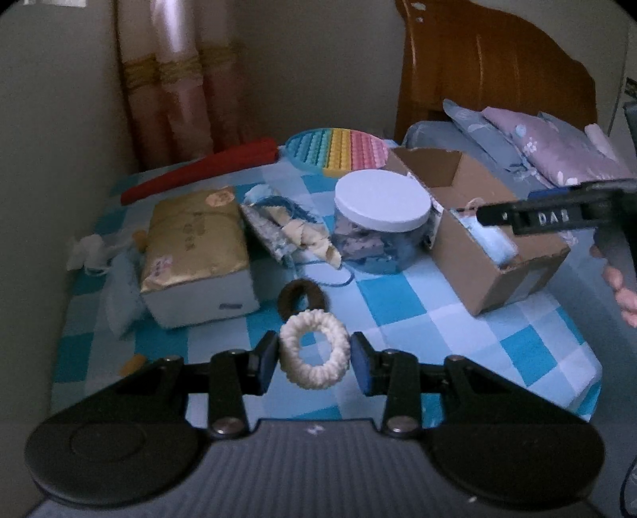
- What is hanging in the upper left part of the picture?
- Curtain
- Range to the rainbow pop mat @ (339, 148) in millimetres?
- 492 mm
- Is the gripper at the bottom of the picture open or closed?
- Partly open, around a white ring
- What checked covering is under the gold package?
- Tablecloth
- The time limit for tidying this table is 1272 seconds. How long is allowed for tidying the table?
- The time allowed is 1272 seconds.
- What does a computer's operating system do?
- It manages the computer's hardware and lets other programs run on it.
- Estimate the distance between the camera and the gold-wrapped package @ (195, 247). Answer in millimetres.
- 232 mm
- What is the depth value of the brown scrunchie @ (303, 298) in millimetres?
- 272 mm
